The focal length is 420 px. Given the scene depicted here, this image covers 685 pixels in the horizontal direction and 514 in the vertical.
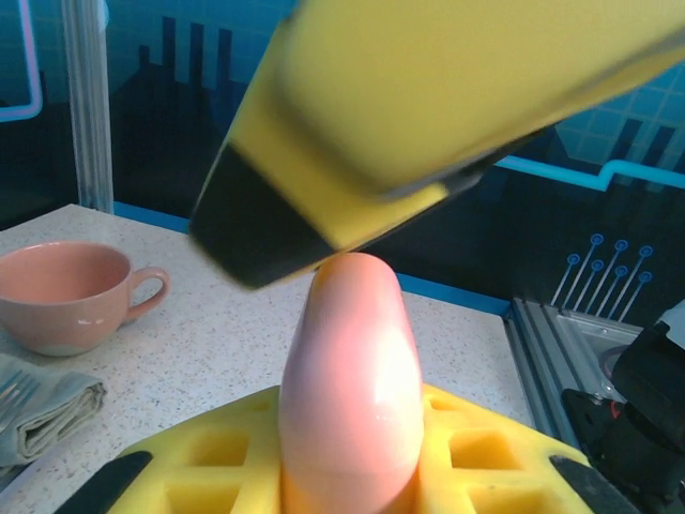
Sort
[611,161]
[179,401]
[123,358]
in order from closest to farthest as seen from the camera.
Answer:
[179,401] < [123,358] < [611,161]

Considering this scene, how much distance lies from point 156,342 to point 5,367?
0.126m

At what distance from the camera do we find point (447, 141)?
0.036 metres

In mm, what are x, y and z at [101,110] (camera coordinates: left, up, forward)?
(380, 229, 650)

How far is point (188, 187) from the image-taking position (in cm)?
69.8

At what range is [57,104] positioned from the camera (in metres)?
0.610

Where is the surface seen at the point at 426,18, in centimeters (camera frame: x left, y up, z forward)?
(-0.7, 1.9, 3.3)

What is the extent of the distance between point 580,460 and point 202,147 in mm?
687

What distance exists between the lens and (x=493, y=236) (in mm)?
639

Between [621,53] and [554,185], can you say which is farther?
[554,185]

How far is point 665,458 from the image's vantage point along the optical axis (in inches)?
13.63

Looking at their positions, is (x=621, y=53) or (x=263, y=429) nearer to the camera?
(x=621, y=53)

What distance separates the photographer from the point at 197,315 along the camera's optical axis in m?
0.484

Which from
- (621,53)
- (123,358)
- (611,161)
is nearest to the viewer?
(621,53)

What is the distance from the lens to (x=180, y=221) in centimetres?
71.7

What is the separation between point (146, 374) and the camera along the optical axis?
15.45 inches

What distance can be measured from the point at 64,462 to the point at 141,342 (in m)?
0.140

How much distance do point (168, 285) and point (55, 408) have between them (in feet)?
0.538

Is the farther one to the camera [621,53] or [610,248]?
[610,248]

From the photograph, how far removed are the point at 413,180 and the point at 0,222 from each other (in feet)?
2.340

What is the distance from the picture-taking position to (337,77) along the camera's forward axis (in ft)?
0.115

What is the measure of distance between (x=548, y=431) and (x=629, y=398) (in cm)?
10.0

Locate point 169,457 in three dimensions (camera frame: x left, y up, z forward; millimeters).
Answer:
(26, -30, 61)
